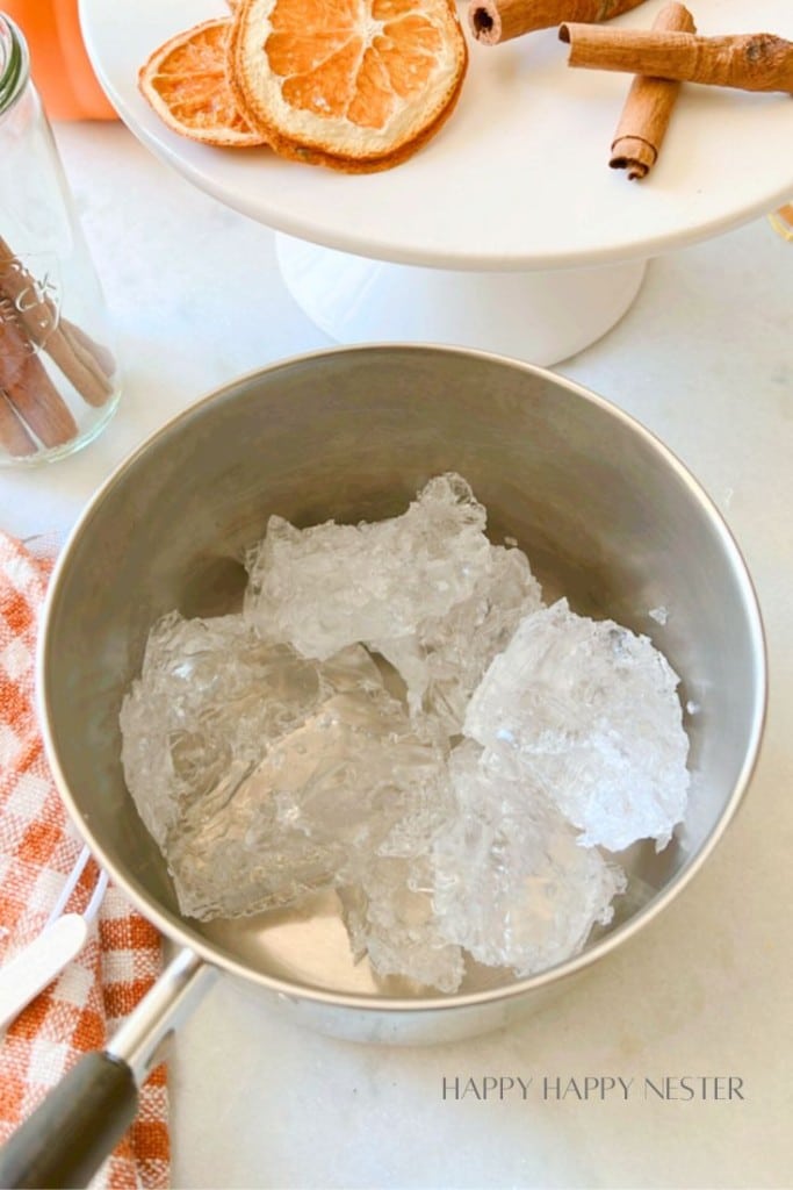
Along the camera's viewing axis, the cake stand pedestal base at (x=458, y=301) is 569mm out.
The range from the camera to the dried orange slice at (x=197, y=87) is 501mm.
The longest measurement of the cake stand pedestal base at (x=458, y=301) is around 114mm.
